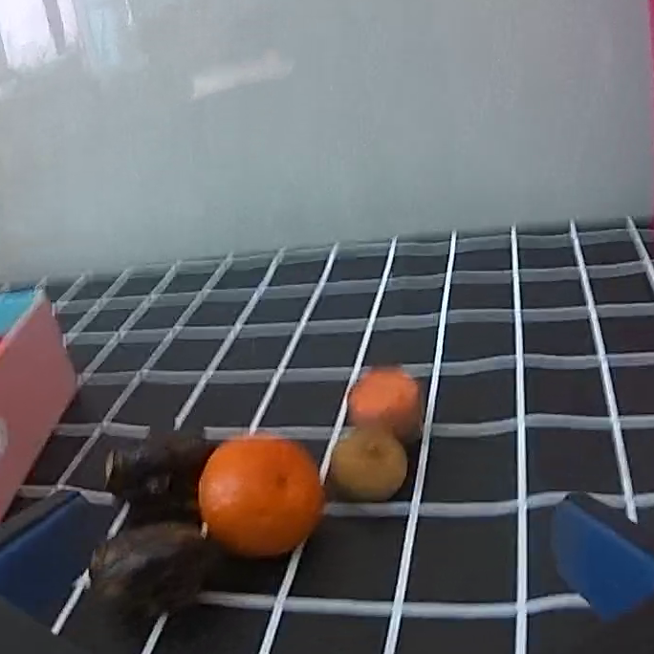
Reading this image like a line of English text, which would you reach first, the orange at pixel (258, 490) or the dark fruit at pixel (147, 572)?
the dark fruit
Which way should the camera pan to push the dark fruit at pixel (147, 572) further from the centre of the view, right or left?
right
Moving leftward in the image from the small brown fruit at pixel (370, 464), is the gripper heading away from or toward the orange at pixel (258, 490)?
toward
